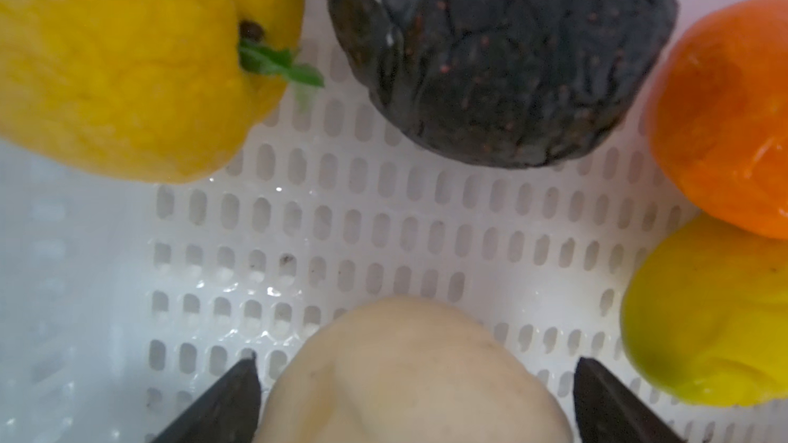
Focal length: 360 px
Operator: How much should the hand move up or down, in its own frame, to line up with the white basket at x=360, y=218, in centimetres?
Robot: 2.4 cm up.
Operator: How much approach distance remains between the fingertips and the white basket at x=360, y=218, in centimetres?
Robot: 3.9 cm.
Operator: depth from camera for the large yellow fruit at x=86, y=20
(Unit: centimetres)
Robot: Around 4.8 cm.
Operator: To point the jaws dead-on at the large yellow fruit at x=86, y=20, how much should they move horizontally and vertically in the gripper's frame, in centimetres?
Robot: That's 4.4 cm left and 8.4 cm up.
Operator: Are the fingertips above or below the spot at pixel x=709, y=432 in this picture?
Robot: The fingertips appear above the spot at pixel x=709, y=432 in the picture.
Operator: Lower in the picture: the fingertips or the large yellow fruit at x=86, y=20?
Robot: The fingertips are lower in the picture.
